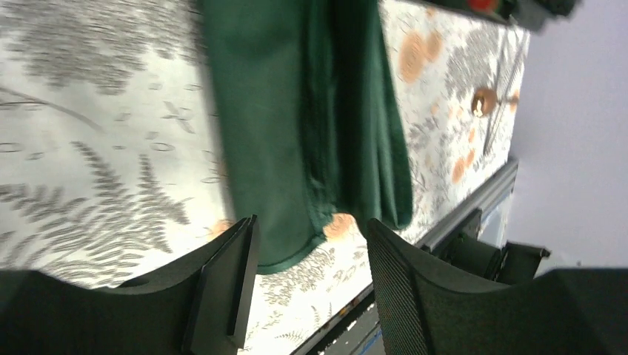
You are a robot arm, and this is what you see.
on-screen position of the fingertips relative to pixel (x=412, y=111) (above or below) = below
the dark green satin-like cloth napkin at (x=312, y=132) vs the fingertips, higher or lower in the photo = higher
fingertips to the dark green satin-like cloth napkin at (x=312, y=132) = 9.3 cm
